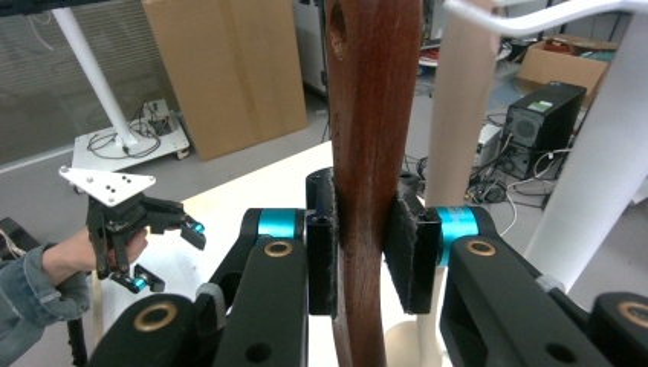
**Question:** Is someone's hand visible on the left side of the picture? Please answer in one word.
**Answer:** Yes

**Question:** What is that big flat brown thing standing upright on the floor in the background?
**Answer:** It looks like a large piece of cardboard or a cardboard box.

**Question:** depth from camera for the spot at (587,52)
(Unit: feet) Format: JSON
**Answer:** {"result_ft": 7.3}

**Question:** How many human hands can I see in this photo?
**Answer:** There is one human hand in view.

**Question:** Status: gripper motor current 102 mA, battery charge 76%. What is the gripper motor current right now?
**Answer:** 102 mA

